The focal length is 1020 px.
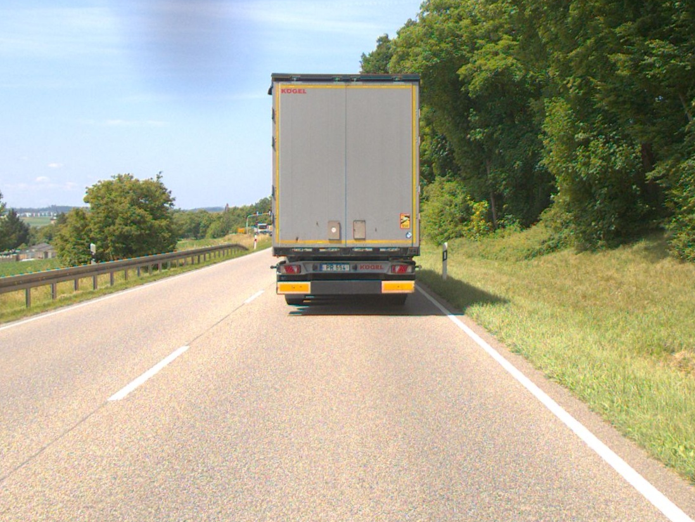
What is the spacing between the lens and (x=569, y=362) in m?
10.8

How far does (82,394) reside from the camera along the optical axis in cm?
967

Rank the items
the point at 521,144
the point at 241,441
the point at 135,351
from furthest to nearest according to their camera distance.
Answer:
1. the point at 521,144
2. the point at 135,351
3. the point at 241,441

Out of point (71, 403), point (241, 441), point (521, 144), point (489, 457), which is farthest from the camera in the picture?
point (521, 144)

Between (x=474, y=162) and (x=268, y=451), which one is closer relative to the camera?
(x=268, y=451)

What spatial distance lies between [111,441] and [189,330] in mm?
8076

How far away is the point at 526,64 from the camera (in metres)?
41.0

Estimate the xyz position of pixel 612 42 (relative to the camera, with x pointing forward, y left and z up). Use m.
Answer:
(26.36, -6.91, 5.42)

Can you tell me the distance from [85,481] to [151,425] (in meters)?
1.61

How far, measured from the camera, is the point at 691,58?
22195mm

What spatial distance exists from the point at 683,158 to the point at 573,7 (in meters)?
7.98

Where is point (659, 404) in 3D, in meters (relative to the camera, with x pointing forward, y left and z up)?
(8.08, -2.48, -1.09)

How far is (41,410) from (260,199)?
8.10m

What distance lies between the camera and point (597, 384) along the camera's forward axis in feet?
30.8

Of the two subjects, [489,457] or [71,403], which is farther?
[71,403]

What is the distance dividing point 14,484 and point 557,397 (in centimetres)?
502

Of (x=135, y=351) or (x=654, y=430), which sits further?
(x=135, y=351)

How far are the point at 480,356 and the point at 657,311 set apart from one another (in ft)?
25.2

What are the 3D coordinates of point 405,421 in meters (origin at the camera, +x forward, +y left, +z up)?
(8.12, -0.46, -1.21)

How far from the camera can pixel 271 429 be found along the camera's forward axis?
778cm

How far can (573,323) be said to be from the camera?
52.8ft

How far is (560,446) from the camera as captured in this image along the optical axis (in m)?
7.33

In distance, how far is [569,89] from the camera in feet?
116
